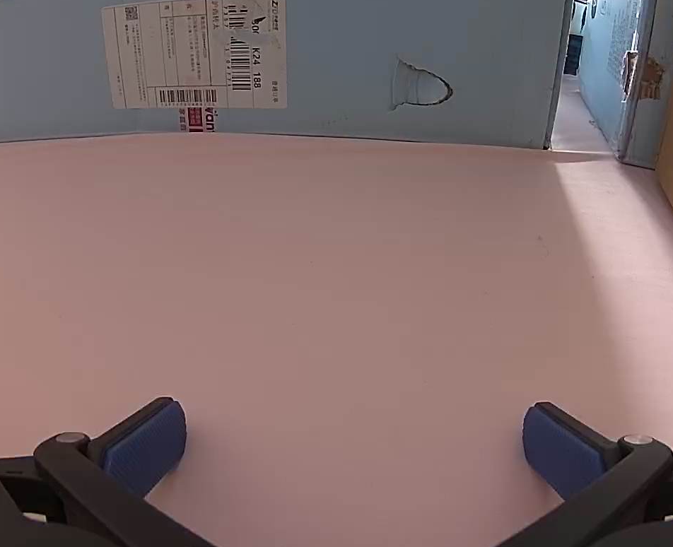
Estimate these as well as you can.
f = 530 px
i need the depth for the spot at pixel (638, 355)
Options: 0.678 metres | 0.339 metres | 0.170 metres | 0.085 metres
0.170 metres
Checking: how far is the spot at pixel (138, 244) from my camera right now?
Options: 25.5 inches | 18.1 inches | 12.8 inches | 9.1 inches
9.1 inches
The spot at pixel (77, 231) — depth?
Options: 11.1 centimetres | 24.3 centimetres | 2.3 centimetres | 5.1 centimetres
24.3 centimetres
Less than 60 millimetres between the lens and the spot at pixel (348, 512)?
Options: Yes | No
No
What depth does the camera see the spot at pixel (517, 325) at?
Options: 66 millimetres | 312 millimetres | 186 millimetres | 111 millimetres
186 millimetres
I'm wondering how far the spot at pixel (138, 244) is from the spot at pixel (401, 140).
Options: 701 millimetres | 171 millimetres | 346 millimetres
171 millimetres
